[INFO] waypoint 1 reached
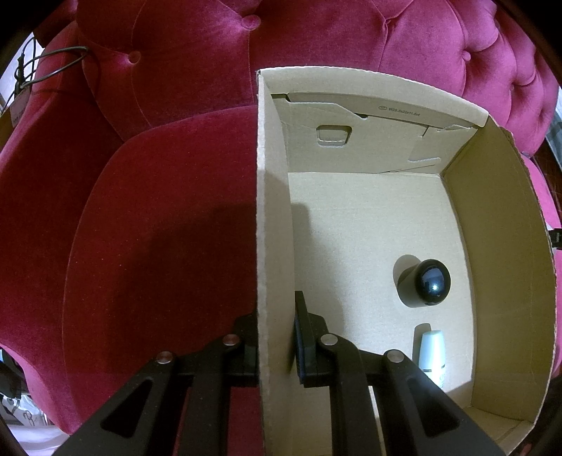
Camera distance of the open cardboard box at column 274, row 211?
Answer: 8.8 centimetres
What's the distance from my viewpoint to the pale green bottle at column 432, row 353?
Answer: 13.1 centimetres
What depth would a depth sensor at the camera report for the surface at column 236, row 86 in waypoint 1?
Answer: 25.0 centimetres
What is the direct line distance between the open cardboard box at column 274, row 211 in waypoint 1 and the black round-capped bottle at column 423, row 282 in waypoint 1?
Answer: 12.9 centimetres
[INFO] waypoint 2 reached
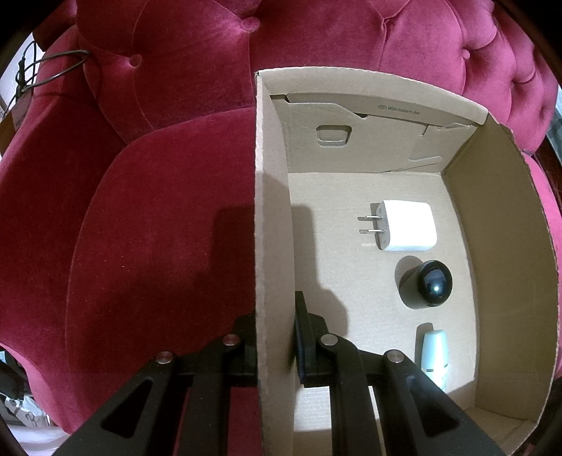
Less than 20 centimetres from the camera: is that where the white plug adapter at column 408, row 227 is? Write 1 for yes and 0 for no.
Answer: 1
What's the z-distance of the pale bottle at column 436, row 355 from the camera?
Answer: 12.7 centimetres
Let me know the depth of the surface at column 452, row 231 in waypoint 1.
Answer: 18.2 centimetres
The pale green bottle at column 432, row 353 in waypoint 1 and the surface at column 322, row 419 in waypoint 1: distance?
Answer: 10.9 centimetres
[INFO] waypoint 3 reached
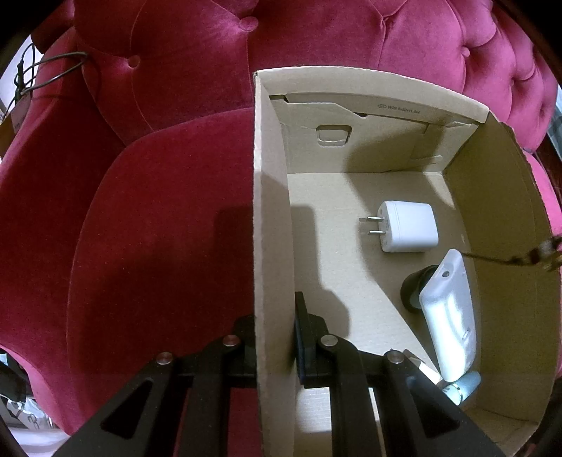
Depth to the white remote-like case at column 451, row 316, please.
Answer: 9.9 centimetres
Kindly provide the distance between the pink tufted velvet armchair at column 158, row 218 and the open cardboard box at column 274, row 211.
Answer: 18.2 centimetres
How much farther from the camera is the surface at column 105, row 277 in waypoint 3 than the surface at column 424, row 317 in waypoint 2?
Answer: 3.9 centimetres
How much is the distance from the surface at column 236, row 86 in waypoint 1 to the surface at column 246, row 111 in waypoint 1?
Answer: 4.5 centimetres
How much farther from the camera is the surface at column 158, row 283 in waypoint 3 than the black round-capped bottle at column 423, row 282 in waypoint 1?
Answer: 5.1 centimetres
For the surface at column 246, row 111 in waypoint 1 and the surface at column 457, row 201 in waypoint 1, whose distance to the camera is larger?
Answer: the surface at column 246, row 111 in waypoint 1
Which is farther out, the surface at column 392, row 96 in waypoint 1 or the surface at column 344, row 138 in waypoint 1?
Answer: the surface at column 344, row 138 in waypoint 1
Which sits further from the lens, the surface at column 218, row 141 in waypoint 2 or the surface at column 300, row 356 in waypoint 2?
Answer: the surface at column 218, row 141 in waypoint 2
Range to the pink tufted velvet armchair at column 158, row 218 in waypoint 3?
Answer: 21.6 centimetres
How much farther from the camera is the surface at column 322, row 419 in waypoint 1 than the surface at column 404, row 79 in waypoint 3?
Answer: 3.4 centimetres
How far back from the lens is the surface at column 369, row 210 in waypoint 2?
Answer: 19.4 centimetres
